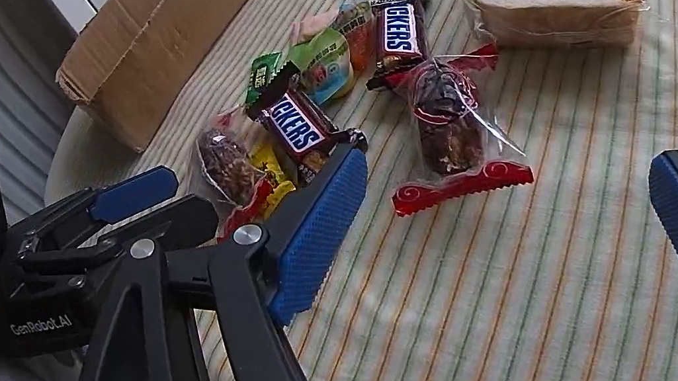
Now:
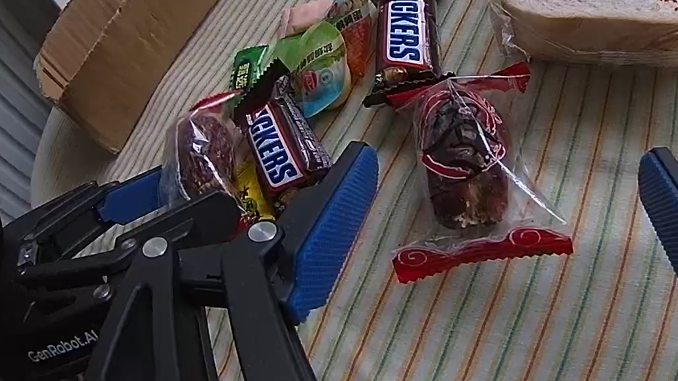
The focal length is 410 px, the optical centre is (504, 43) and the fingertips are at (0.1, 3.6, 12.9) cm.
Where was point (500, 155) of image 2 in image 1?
[474, 107]
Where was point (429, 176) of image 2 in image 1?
[420, 127]
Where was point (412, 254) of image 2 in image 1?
[408, 191]
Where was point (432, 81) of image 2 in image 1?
[421, 62]
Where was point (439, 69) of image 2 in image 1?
[427, 57]
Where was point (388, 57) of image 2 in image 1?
[386, 48]
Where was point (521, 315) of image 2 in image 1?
[498, 243]
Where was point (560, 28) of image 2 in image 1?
[520, 16]
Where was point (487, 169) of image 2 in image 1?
[463, 116]
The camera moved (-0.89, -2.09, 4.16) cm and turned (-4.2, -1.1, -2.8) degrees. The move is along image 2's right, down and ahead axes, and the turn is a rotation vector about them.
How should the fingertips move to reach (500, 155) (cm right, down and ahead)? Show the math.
In image 1: (474, 107)
Lens distortion: small
With the camera's turn undone = (474, 107) rotated by (4.2, 1.1, 2.8) degrees = (480, 75)
Disparity in y = 75 - 155 = -80 px
Pixels from centre = 75 - 43 = 32 px
Depth = (focal length * move down - pixels from centre * move ahead) / disparity = (410 * (-2.09) - 32 * 4.16) / (-80) = (-856.9 - 133.12) / (-80) = -990.02 / (-80) = 12.4 cm
Right of the camera = (x - centre x) * depth / focal length = (500 - 504) * 12.4 / 410 = -0.1 cm
Down from the camera = (y - centre y) * depth / focal length = (155 - 43) * 12.4 / 410 = 3.4 cm
From the fingertips = (right, down, depth) - fingertips = (-0.1, 3.4, 12.4) - (0.1, 3.6, 12.9) = (-0.2, -0.2, -0.5) cm
Between the fingers? yes
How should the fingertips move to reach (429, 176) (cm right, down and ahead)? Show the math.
In image 1: (420, 127)
Lens distortion: small
With the camera's turn undone = (420, 127) rotated by (4.2, 1.1, 2.8) degrees = (426, 92)
Disparity in y = 92 - 176 = -84 px
Pixels from centre = 92 - 43 = 49 px
Depth = (focal length * move down - pixels from centre * move ahead) / disparity = (410 * (-2.09) - 49 * 4.16) / (-84) = (-856.9 - 203.84) / (-84) = -1060.74 / (-84) = 12.6 cm
Right of the camera ~ -2.4 cm
Down from the camera ~ 4.3 cm
From the fingertips = (right, down, depth) - fingertips = (-2.4, 4.3, 12.6) - (0.1, 3.6, 12.9) = (-2.5, 0.7, -0.3) cm
Between the fingers? maybe
